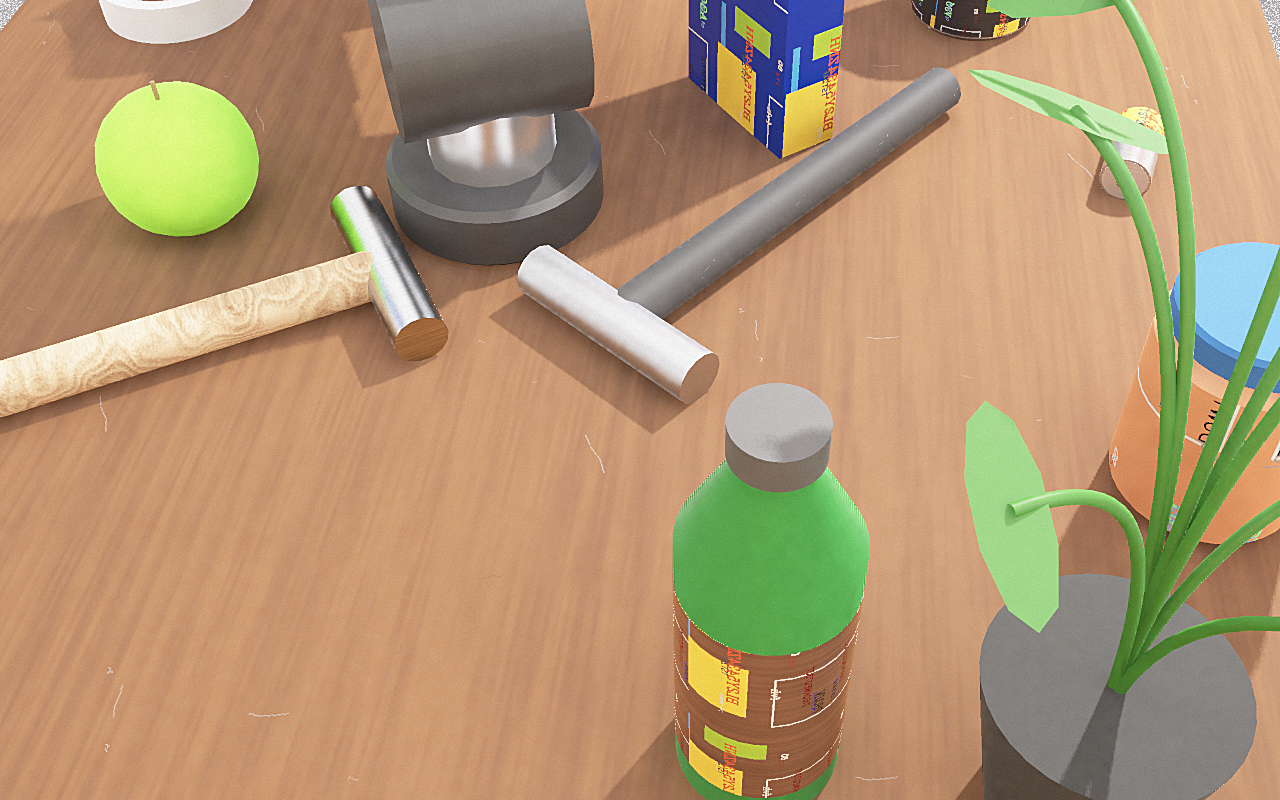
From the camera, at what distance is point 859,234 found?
713 mm

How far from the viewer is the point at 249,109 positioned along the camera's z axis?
0.804 metres

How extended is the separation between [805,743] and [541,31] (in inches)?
13.63

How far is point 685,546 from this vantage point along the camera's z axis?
0.416m

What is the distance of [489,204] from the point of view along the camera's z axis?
682mm

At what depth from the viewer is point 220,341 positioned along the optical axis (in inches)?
25.75

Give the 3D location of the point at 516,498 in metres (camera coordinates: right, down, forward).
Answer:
(-0.054, 0.043, 0.599)

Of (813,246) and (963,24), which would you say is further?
(963,24)

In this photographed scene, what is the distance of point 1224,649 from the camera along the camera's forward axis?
1.469ft

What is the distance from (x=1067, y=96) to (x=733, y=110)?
415 millimetres

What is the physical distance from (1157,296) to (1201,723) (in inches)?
6.01

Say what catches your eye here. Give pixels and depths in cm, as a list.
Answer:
- bottle (766, 605): 40.2 cm

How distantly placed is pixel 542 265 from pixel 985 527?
36.9 centimetres

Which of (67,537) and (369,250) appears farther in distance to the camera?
(369,250)

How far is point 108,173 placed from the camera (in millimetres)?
682

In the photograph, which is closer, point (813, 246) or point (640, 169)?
point (813, 246)

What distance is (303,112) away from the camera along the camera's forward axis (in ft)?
2.626

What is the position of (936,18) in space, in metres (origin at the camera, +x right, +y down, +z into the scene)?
(0.179, -0.231, 0.829)
